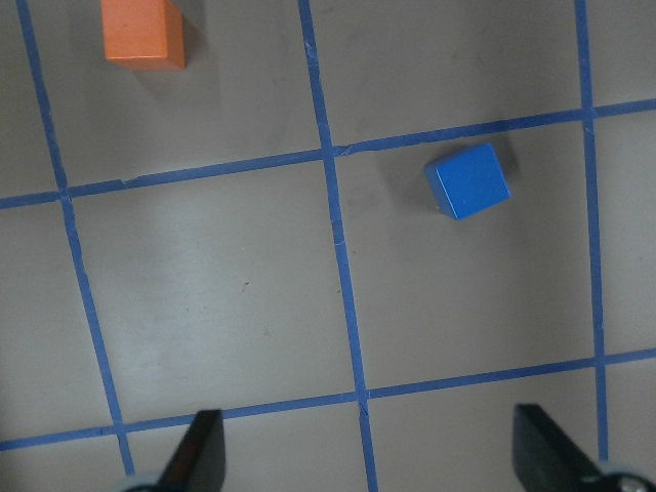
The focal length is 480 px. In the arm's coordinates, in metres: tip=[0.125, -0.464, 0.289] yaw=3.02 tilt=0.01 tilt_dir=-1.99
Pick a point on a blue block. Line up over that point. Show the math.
Blue block: at (467, 181)
Spot straight below the gripper: (343, 274)
Error right in the picture ≈ 0.103 m
Error up in the picture ≈ 0.083 m
Picture right, in the arm's axes = (cos(yaw), sin(yaw)) = (cos(3.02), sin(3.02)) = (-0.993, 0.121)
Picture up, in the arm's axes = (-sin(yaw), cos(yaw)) = (-0.121, -0.993)
Move = error right × picture right + error up × picture up = 0.103 × (-0.993, 0.121) + 0.083 × (-0.121, -0.993) = (-0.112, -0.070) m
Goal = tip + move = (0.125, -0.464) + (-0.112, -0.070) = (0.013, -0.534) m
Distance to move = √((-0.112)² + (-0.070)²) = 0.132 m
Already lined up (within 0.02 m)? 0.132 ≥ 0.02, so no
